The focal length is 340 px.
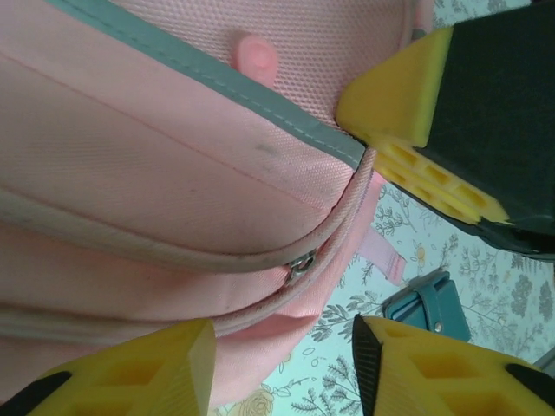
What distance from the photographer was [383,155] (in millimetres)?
113

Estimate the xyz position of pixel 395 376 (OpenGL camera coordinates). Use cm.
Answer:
(2.3, -3.4, -6.8)

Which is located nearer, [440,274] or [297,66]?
[297,66]

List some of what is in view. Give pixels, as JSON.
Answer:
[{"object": "zipper", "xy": [300, 264]}]

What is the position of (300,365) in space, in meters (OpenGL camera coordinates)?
(0.015, -0.114, -0.245)

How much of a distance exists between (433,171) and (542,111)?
0.03 m

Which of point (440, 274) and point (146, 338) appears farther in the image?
point (440, 274)

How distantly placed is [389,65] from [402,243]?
24.7cm

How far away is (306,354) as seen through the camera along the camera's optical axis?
24.8 centimetres

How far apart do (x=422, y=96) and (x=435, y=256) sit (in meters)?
0.30

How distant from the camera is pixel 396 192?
0.32 m

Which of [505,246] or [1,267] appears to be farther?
[505,246]

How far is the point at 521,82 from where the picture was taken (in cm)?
8.5

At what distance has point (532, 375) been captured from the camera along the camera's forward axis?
61 millimetres

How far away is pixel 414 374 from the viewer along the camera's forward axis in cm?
6.2

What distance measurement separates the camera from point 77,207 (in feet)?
0.30

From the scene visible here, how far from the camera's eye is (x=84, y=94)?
8.9 centimetres

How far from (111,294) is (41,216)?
0.097 feet
